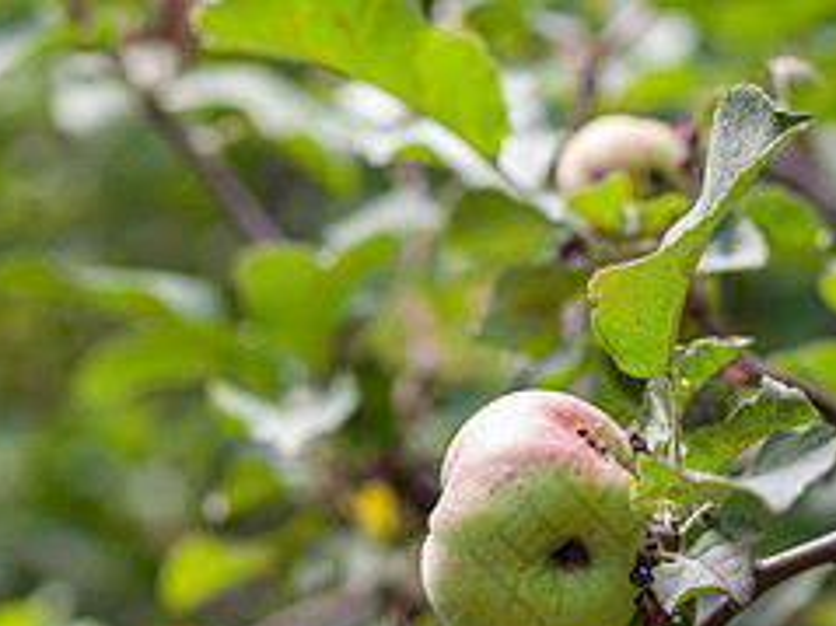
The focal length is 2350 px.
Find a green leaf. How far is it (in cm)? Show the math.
Pixel: (676, 257)
Edge pixels: (613, 358), (767, 96)
Span in the image = √((767 - 613)² + (358 - 96)²) = 304 px
Real span ≈ 6.5 cm
Distance from the camera = focal length × real span / span in the image = 2350 × 6.5 / 304 = 50.2 cm
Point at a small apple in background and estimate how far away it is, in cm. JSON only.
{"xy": [536, 533], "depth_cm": 49.6}
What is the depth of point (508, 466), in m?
0.495
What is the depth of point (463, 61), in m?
0.642
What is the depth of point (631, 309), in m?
0.507
